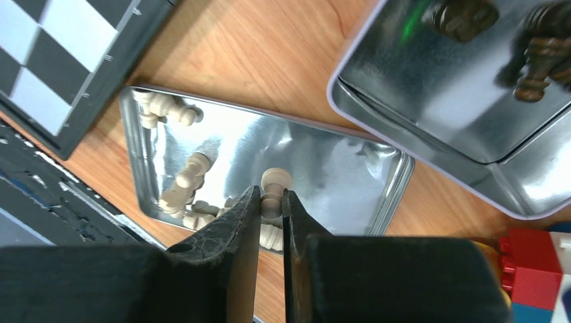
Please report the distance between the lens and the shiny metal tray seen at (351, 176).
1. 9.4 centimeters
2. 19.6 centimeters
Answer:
2. 19.6 centimeters
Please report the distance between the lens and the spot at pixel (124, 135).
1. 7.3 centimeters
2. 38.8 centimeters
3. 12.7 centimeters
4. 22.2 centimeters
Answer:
4. 22.2 centimeters
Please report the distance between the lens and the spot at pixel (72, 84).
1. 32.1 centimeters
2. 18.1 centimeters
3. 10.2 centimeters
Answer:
2. 18.1 centimeters
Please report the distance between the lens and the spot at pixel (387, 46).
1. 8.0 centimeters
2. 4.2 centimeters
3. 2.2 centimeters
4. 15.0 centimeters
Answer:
4. 15.0 centimeters
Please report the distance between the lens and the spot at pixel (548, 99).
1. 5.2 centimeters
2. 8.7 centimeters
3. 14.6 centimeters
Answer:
3. 14.6 centimeters
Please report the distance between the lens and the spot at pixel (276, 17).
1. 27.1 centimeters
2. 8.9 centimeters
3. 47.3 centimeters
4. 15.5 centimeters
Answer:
4. 15.5 centimeters
